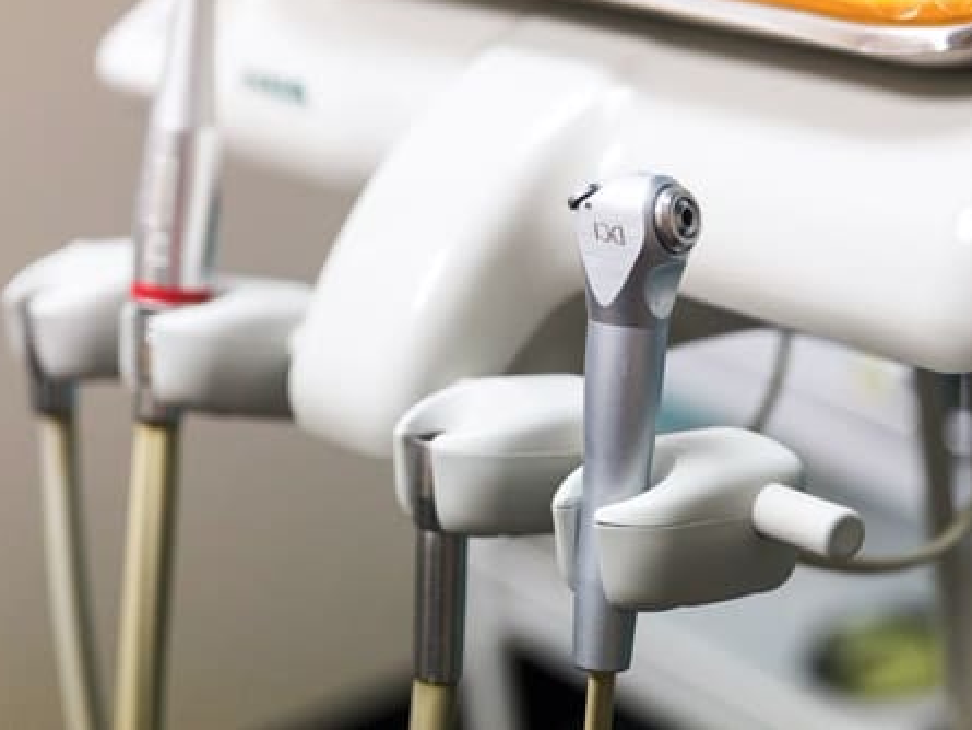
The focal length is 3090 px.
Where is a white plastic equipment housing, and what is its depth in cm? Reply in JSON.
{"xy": [844, 134], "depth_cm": 89.4}
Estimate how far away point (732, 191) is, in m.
0.905
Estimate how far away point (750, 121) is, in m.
0.919
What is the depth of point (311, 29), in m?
1.086
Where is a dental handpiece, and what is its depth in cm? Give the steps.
Pixel: (623, 374)
Edge pixels: (593, 672), (641, 173)
Size in the image = √((641 − 593)² + (672 − 173)²) = 501 px
Actual size ≈ 13.4 cm
Depth = focal length × actual size ÷ size in the image = 3090 × 13.4 ÷ 501 = 82.6 cm
